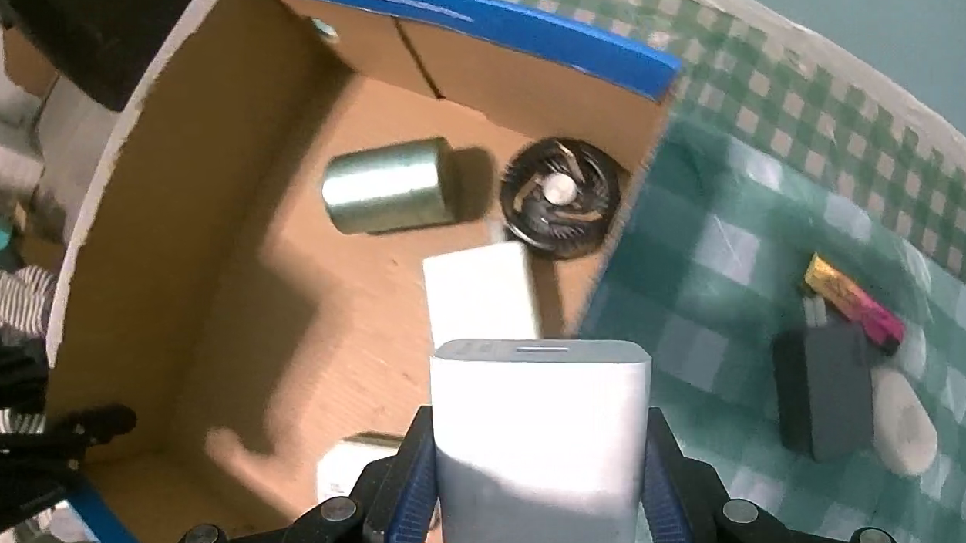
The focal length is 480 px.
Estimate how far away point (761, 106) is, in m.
0.572
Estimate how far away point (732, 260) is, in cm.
24.0
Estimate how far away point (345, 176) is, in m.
0.212
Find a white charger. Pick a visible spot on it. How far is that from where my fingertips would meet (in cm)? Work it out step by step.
Where the fingertips would meet: at (543, 432), depth: about 12.9 cm
White charger: at (539, 426), depth: about 9.3 cm
Ahead = object depth - fingertip depth = 9.3 - 12.9 = -3.6 cm
Right of the fingertips: about -0.1 cm
Down from the fingertips: about -1.1 cm
Distance = sqrt(ahead^2 + right^2 + down^2) = sqrt((-3.6)^2 + (-0.1)^2 + (-1.1)^2) = 3.8 cm
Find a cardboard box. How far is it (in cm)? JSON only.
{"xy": [260, 335], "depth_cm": 25.2}
